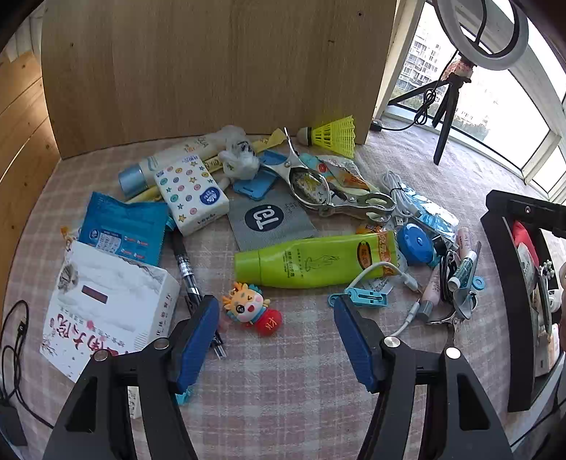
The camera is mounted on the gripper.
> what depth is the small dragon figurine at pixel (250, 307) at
15.4 centimeters
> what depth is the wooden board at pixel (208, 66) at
21.2 centimeters
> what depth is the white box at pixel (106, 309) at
11.8 centimeters
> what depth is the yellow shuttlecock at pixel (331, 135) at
26.4 centimeters
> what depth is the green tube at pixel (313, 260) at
18.4 centimeters
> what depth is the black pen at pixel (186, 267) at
17.4 centimeters
